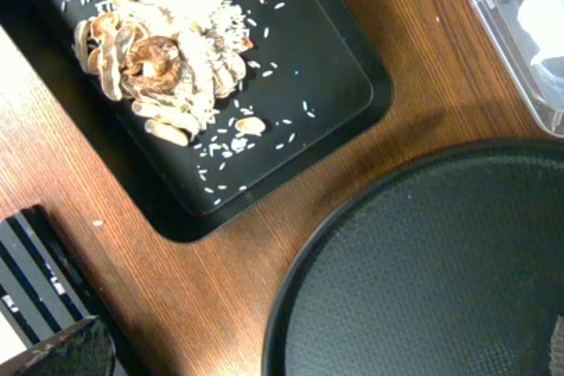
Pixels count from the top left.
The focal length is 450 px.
sideways offset the round black tray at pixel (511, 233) vs gripper
In inches, please. Positive means left.
Answer: -5.3
How far past the fingertips, in the pointing direction, is the round black tray in inches?
Answer: 8.7
